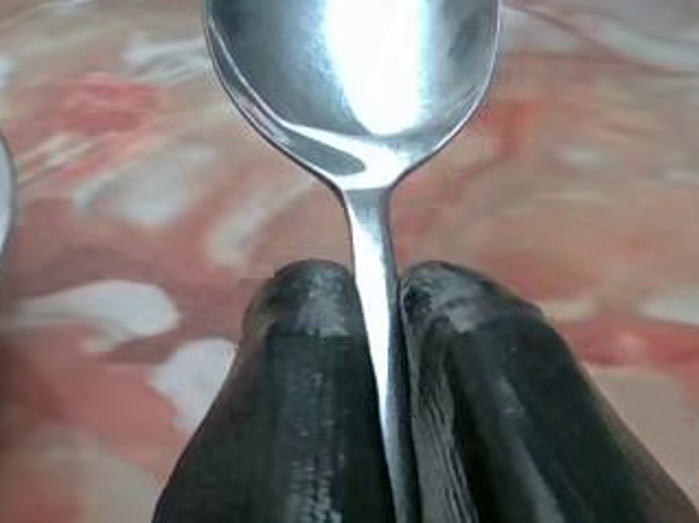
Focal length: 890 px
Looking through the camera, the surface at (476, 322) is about 79 millimetres away.
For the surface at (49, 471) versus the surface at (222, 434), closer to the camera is the surface at (222, 434).
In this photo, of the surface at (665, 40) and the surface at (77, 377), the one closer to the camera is the surface at (77, 377).
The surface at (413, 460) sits 81 millimetres from the camera.
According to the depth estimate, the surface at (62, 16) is 357 millimetres from the camera.
